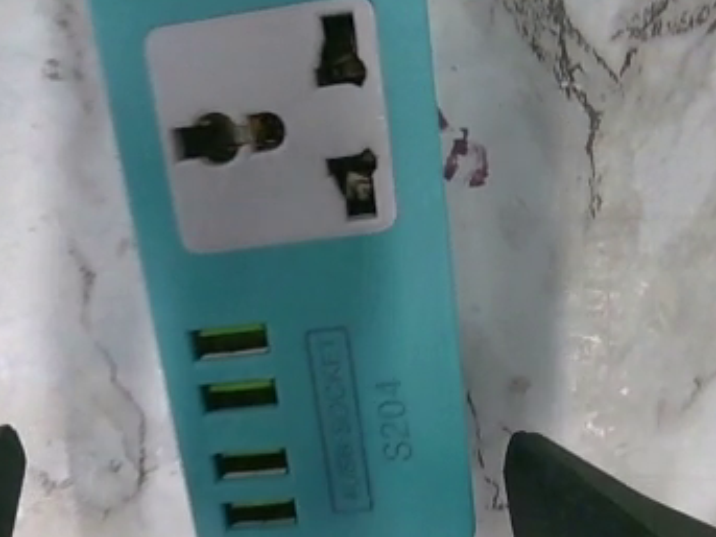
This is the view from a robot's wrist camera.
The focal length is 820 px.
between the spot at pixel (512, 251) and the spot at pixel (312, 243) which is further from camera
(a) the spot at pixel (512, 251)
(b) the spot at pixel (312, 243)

a

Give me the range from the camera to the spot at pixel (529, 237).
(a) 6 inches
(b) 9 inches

a

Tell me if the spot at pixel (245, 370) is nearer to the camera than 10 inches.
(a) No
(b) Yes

b

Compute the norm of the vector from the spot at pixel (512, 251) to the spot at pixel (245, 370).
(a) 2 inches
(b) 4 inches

a

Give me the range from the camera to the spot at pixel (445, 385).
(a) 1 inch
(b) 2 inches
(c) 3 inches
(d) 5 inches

d

